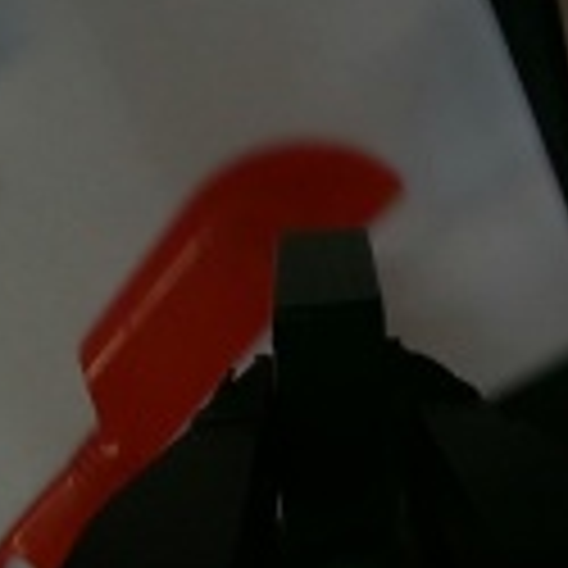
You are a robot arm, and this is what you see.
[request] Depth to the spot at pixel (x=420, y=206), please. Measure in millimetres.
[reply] 199 millimetres
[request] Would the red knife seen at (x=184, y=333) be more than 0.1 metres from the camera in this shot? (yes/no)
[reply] yes
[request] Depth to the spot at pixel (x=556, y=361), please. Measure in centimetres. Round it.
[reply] 21 centimetres
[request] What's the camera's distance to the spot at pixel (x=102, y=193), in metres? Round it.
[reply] 0.21 metres
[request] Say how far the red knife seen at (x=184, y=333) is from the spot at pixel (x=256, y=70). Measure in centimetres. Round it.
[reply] 7 centimetres
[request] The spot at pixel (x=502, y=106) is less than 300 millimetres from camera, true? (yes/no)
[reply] yes
